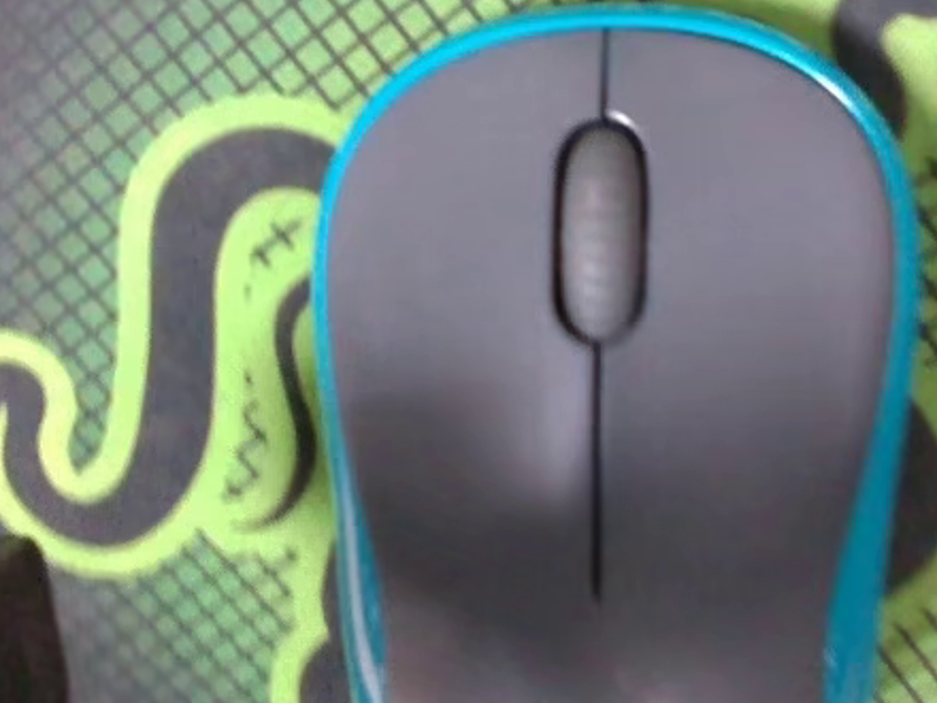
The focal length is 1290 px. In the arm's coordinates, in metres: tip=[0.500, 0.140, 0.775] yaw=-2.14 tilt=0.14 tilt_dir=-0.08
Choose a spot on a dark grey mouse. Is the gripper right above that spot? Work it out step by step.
Dark grey mouse: at (607, 418)
Going straight down, the gripper lands at: (579, 609)
Offset right in the picture ≈ 0.003 m
Offset up in the picture ≈ 0.022 m
Picture right, in the arm's axes = (cos(yaw), sin(yaw)) = (cos(-2.14), sin(-2.14)) = (-0.539, -0.842)
Picture up, in the arm's axes = (-sin(yaw), cos(yaw)) = (0.842, -0.539)
Move = offset right · picture right + offset up · picture up = 0.003 · (-0.539, -0.842) + 0.022 · (0.842, -0.539) = (0.017, -0.014) m
New position = tip + move = (0.500, 0.140) + (0.017, -0.014) = (0.517, 0.126) m
Length of the move = √(0.017² + (-0.014)²) = 0.022 m
Lined up (within 0.02 m)? 0.022 ≥ 0.02, so no
